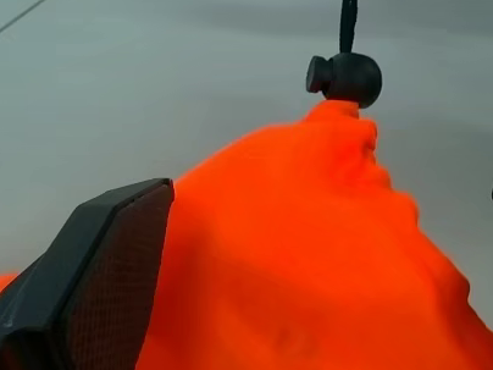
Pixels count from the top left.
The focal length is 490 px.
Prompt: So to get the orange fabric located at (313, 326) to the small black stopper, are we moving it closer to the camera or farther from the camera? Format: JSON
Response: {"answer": "farther"}

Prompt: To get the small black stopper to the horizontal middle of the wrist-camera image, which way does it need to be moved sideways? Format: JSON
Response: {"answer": "left"}

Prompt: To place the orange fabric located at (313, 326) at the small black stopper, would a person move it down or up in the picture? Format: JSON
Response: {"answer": "up"}

